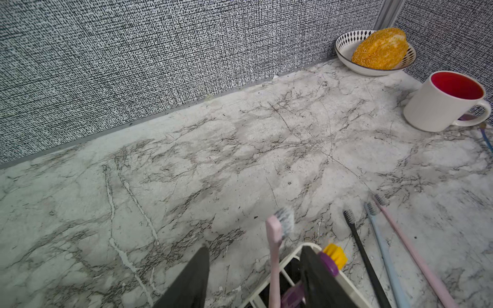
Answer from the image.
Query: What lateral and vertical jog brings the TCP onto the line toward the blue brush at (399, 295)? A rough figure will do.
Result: Right: 19 centimetres, then down: 16 centimetres
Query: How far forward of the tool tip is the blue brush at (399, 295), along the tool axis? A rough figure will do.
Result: Around 6 centimetres
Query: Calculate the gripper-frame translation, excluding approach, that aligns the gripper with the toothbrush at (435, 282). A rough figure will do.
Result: Right: 24 centimetres, then down: 15 centimetres
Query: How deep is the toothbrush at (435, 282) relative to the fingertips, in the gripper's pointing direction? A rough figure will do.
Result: Around 7 centimetres
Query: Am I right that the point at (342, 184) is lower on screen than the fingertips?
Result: No
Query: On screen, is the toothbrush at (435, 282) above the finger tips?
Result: No
